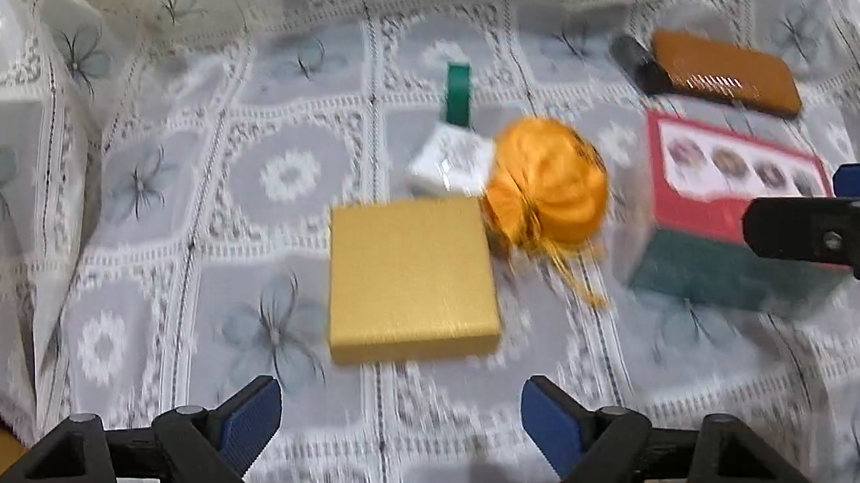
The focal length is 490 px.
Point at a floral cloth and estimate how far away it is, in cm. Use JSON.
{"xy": [140, 118], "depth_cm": 39.5}
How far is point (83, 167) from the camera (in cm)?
31.0
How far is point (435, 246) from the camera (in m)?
0.259
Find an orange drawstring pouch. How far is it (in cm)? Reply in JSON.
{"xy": [547, 190], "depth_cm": 26.4}
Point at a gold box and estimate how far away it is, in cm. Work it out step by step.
Location: (411, 282)
Endpoints: (330, 285), (492, 274)
Size in pixels = √((492 − 330)² + (285 − 274)²) = 162 px
Actual size ≈ 8.4 cm
Depth = focal length × actual size ÷ size in pixels = 490 × 8.4 ÷ 162 = 25.4 cm
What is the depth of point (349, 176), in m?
0.340
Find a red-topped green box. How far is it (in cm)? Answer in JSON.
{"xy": [694, 184], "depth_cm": 23.3}
